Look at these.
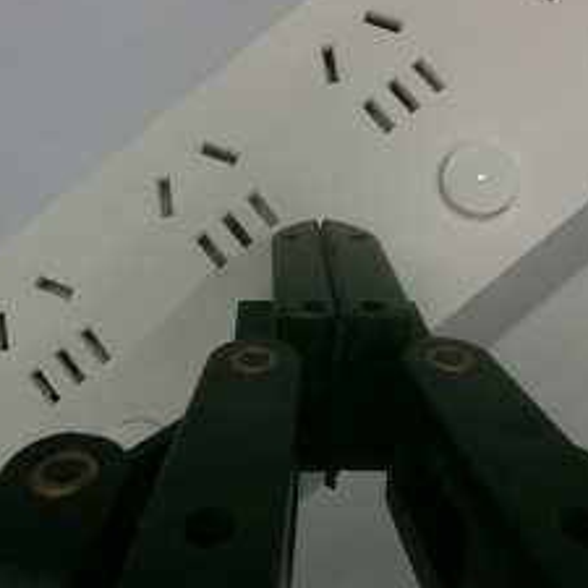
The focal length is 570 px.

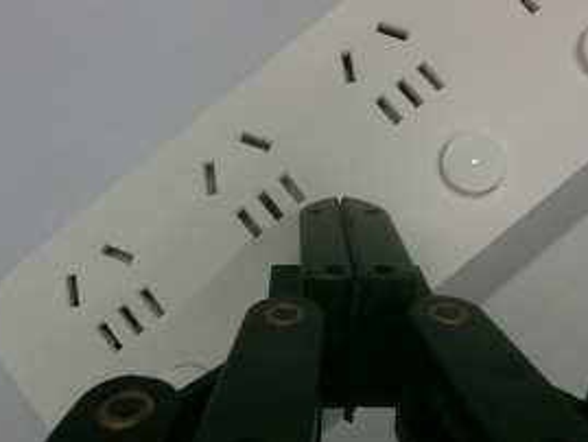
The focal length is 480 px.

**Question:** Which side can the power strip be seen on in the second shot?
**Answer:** left

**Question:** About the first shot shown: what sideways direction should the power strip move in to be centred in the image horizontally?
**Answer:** right

